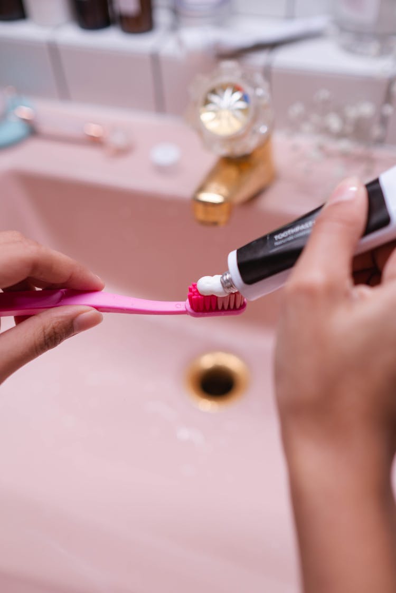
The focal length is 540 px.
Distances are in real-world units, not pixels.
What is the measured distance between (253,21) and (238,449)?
50 centimetres

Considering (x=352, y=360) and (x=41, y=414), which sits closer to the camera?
(x=352, y=360)

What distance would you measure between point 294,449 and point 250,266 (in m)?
0.11

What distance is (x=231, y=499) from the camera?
501mm

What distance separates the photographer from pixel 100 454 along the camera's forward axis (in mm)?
533

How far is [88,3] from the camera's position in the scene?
638mm

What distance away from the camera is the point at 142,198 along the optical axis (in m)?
0.59

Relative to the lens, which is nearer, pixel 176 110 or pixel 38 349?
pixel 38 349

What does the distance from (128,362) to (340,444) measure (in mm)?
410

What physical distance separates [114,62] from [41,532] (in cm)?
52

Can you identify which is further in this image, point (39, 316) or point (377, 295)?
point (39, 316)

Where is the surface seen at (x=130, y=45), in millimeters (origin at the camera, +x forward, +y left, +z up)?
(631, 79, 293)

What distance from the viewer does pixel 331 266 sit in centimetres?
25

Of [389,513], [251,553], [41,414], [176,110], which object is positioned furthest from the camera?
[176,110]

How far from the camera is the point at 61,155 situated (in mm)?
634

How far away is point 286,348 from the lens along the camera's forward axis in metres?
0.25

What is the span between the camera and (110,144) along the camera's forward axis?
0.63 meters

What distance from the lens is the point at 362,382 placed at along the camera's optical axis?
0.24m

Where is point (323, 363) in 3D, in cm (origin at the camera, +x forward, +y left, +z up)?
(24, -6, -3)

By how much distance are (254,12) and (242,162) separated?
0.83 feet

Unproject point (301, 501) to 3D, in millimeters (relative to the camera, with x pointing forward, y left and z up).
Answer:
(241, -46, -91)

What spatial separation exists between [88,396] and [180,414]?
101 millimetres

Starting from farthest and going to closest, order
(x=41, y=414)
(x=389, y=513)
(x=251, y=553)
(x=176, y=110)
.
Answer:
(x=176, y=110)
(x=41, y=414)
(x=251, y=553)
(x=389, y=513)
